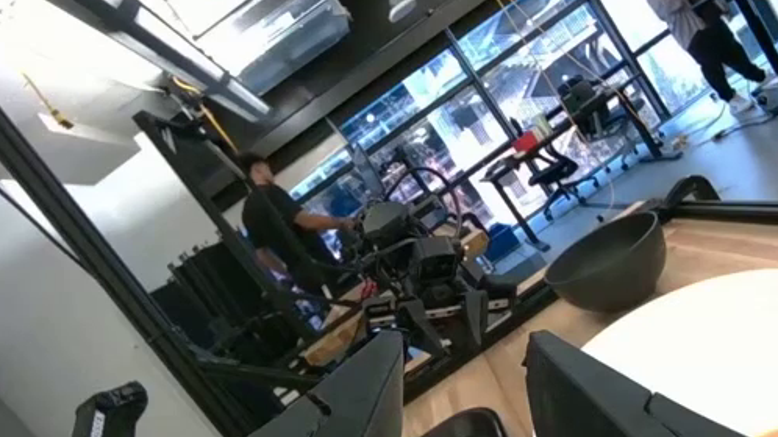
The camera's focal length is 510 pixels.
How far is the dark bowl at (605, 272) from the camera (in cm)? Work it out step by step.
Physical size ≈ 12.8 cm
Edges: (565, 299), (663, 237)
Apparent size = √((663 - 565)² + (299 - 237)²) = 116 px
Depth = focal length · physical size / apparent size = 510 · 12.8 / 116 = 56.3 cm
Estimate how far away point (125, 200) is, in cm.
319.0
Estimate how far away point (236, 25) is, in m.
3.183
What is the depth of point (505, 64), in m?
3.885
